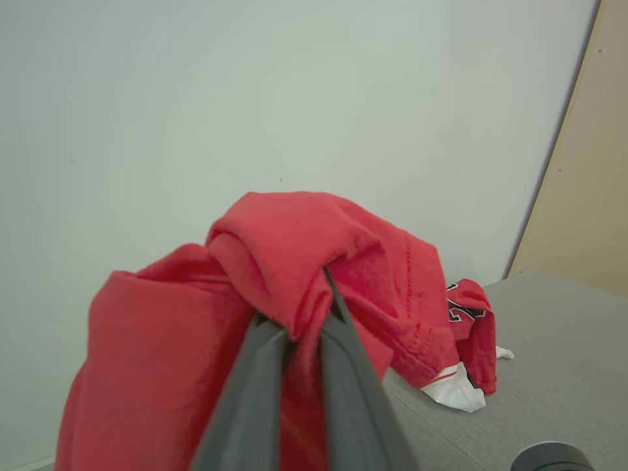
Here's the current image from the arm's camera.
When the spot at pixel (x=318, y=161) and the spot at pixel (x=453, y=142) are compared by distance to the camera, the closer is the spot at pixel (x=318, y=161).
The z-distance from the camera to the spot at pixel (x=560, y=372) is 527 mm.
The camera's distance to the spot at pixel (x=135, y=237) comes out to 513 mm.
